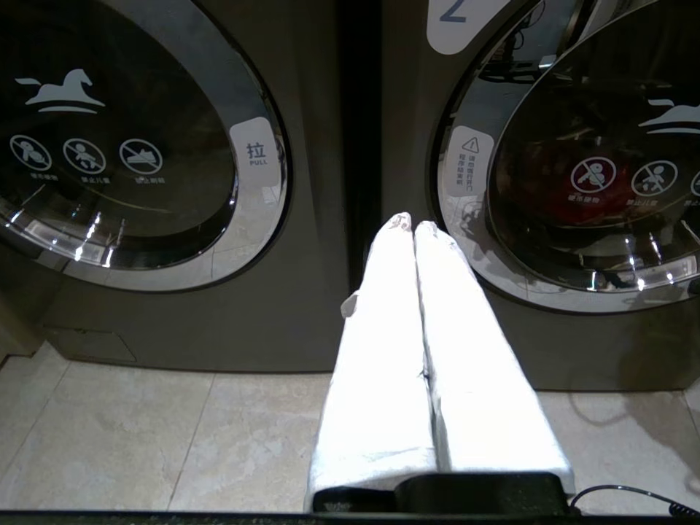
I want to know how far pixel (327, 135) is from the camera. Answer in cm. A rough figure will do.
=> 62 centimeters, roughly.
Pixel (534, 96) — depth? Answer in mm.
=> 524 millimeters.
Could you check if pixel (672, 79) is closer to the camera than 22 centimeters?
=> Nope
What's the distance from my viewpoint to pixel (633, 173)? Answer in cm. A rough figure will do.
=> It's about 58 centimeters away.
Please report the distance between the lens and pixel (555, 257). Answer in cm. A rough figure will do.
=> The depth is 70 centimeters.
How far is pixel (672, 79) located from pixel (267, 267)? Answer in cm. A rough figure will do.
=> About 60 centimeters.
